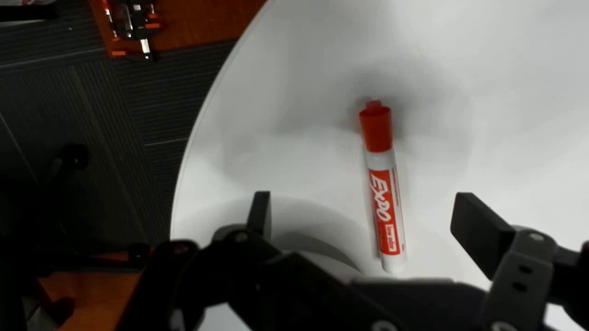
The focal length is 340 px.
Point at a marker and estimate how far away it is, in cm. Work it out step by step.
Pixel: (384, 186)
Endpoints: (369, 188), (398, 185)
Size in the image = √((398 − 369)² + (188 − 185)²) = 29 px
Actual size ≈ 1.7 cm
Depth = focal length × actual size ÷ size in the image = 340 × 1.7 ÷ 29 = 19.9 cm
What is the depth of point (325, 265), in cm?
21.1
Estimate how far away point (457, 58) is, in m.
0.186
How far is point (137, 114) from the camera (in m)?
0.928
